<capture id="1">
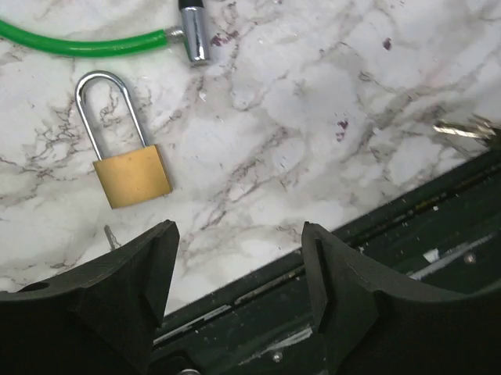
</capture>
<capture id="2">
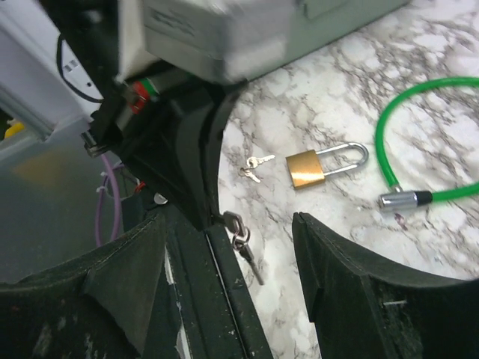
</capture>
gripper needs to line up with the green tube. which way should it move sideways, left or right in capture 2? Right
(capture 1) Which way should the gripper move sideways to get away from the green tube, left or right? Right
